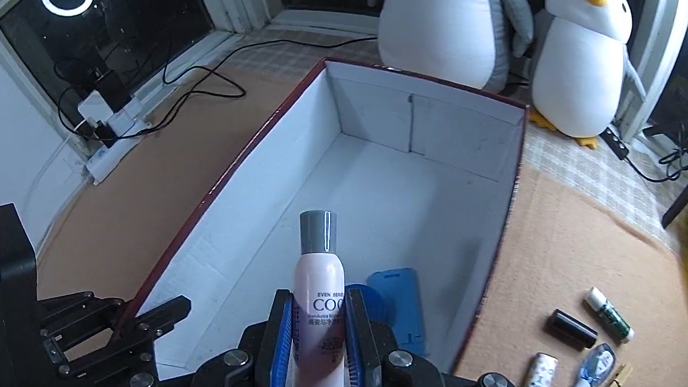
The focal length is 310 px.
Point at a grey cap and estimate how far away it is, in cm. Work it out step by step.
Pixel: (318, 233)
Edge pixels: (317, 210), (318, 252)
Apparent span = √((318 − 317)² + (252 − 210)²) = 42 px
True span ≈ 1.6 cm
Depth = focal length × true span / apparent span = 310 × 1.6 / 42 = 11.8 cm
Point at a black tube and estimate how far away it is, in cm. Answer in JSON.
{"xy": [571, 328], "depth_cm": 18.2}
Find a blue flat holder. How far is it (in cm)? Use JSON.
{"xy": [397, 307], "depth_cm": 23.6}
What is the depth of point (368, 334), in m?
0.09
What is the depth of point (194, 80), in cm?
50.2
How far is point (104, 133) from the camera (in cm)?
39.7
